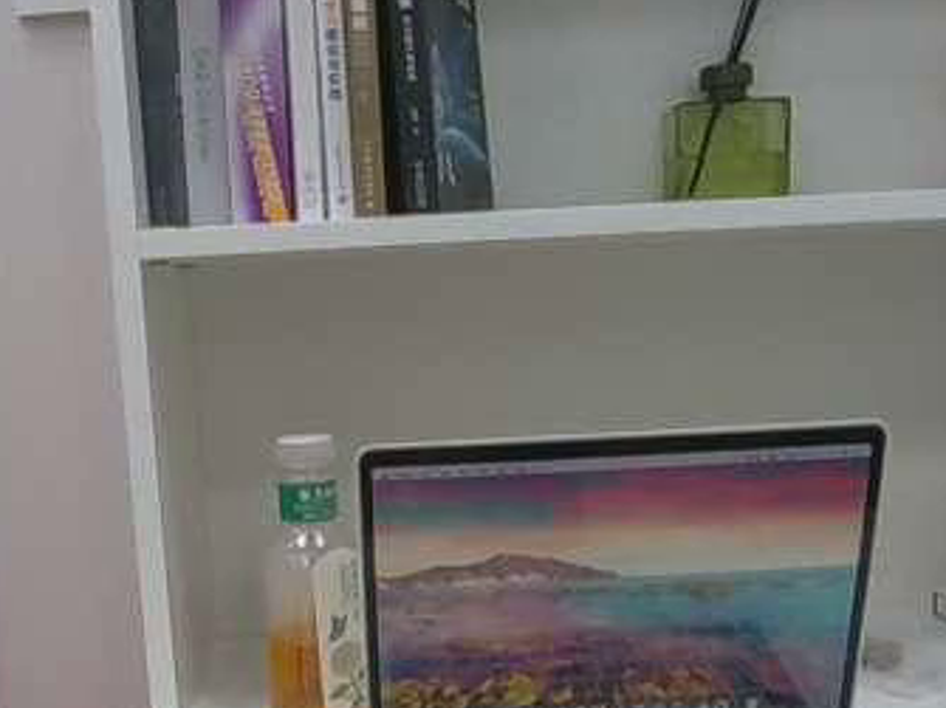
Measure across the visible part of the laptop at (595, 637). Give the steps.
Physical size ≈ 29.6 cm
Endpoints: (368, 646), (859, 627)
Size in pixels = sqrt((859 - 368)^2 + (646 - 627)^2) = 491 px
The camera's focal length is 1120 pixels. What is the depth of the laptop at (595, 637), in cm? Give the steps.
Depth = focal length * physical size / size in pixels = 1120 * 29.6 / 491 = 67.5 cm
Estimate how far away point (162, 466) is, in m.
0.745
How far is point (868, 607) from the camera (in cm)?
97.2
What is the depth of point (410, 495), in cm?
63.4
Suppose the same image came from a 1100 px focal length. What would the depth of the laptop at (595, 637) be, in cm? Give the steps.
Depth = focal length * physical size / size in pixels = 1100 * 29.6 / 491 = 66.3 cm
